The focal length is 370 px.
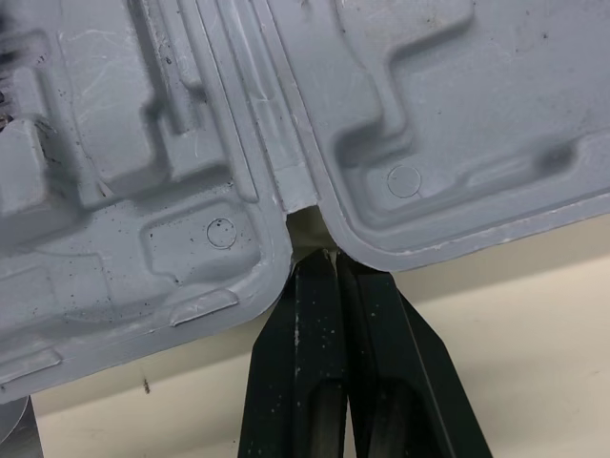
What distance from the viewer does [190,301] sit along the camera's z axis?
0.084 m

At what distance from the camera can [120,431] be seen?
0.340ft

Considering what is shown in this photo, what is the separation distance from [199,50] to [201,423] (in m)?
0.096

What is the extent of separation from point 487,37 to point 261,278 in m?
0.081

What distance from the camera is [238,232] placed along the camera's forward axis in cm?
9.4

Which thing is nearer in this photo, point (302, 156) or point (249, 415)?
point (249, 415)

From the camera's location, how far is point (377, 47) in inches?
3.54

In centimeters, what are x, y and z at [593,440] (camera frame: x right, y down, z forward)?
(7.3, 5.2, 9.4)

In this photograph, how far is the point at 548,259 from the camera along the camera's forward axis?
97 millimetres

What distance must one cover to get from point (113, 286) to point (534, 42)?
123 millimetres

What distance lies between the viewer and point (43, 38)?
0.097m

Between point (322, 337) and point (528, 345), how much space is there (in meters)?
0.067

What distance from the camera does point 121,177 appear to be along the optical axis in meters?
0.091

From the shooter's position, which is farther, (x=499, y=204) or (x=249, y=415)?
(x=499, y=204)

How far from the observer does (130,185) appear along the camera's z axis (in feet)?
0.305

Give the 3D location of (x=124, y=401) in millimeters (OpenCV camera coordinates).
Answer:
(-50, 46, 103)

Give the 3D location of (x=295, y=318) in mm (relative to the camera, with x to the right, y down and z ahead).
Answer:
(-2, 15, 68)

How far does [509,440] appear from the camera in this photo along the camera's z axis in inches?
3.75

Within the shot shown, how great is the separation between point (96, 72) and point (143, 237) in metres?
0.042

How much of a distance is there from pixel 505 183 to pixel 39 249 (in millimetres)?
118
